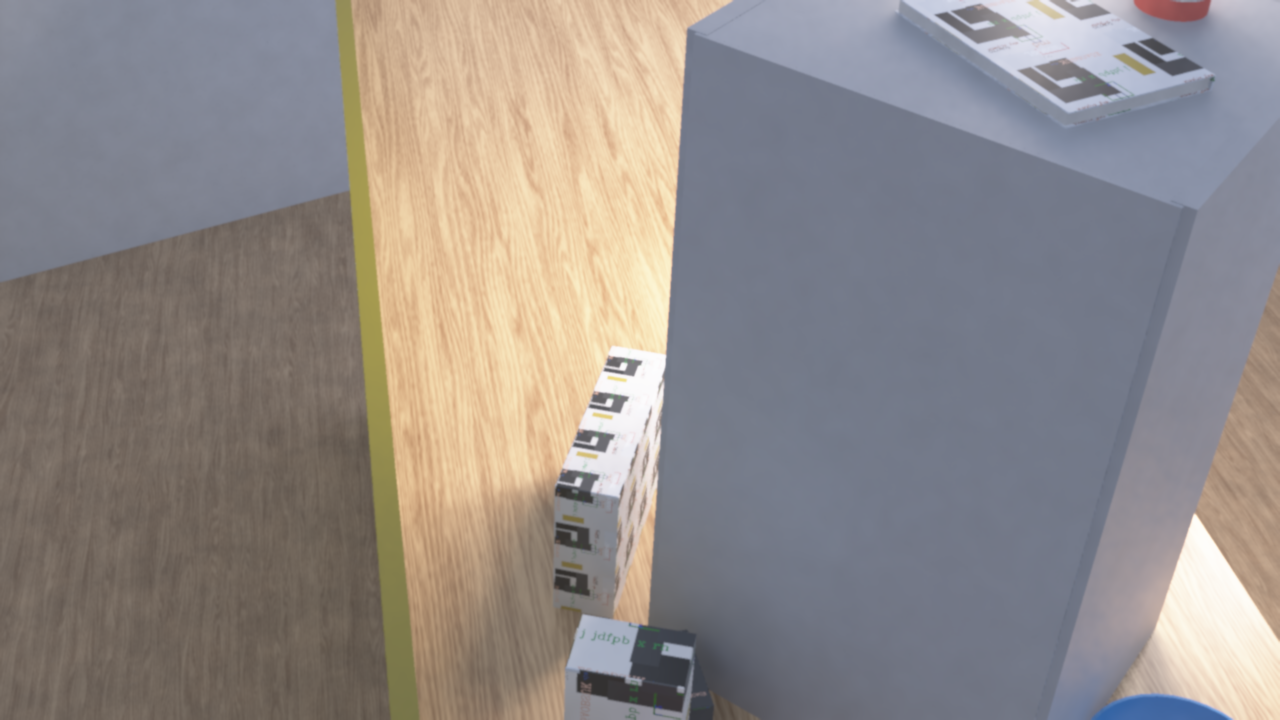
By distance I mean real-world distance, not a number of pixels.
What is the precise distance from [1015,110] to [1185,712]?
0.647 m

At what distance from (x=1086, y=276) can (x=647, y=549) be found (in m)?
0.680

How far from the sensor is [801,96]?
1.069m

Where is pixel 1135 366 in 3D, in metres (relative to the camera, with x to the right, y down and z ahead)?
(0.310, 0.004, 1.015)

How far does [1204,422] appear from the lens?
4.196 feet

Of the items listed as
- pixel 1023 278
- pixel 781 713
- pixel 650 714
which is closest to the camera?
pixel 1023 278

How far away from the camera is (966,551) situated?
117.6 centimetres

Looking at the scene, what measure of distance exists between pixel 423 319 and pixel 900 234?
0.899 meters

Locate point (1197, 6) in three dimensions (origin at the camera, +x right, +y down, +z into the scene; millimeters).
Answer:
(393, -249, 1141)

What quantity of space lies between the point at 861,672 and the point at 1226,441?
6.723 feet

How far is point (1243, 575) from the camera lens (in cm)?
282.9

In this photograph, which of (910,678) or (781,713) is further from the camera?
(781,713)

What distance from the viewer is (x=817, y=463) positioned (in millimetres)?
1225

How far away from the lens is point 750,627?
1.367 m

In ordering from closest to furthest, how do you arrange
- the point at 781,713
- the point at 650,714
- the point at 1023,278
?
the point at 1023,278
the point at 650,714
the point at 781,713

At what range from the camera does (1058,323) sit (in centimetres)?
103.4

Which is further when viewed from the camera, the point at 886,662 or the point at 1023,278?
the point at 886,662

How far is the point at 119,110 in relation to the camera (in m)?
3.300

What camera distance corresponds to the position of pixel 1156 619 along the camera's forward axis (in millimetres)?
1508

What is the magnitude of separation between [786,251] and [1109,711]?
551 mm

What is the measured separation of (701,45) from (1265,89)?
37.4 cm

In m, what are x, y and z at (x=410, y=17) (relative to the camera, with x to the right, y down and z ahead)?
(-0.352, -0.526, 2.488)
